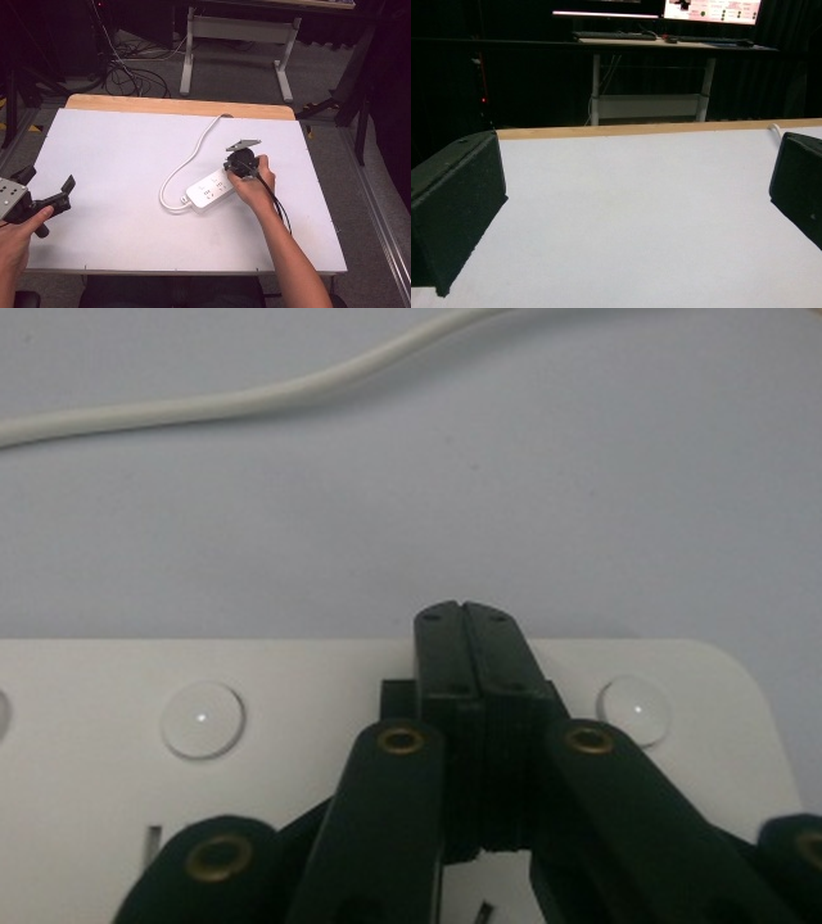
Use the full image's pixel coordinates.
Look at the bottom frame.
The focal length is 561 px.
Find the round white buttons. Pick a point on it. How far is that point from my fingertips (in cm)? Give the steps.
Where the fingertips would meet: pixel (441, 648), depth ≈ 11.2 cm
Round white buttons: pixel (204, 721), depth ≈ 10.3 cm
Forward = object depth - fingertip depth = 10.3 - 11.2 = -0.9 cm
Right of the fingertips ≈ -4.5 cm
Down from the fingertips ≈ 1.3 cm
Total distance = √(forward² + right² + down²) = √((-0.9)² + (-4.5)² + 1.3²) = 4.8 cm
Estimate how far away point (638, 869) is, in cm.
5.1
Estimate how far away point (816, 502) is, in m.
0.188
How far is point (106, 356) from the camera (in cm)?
18.3
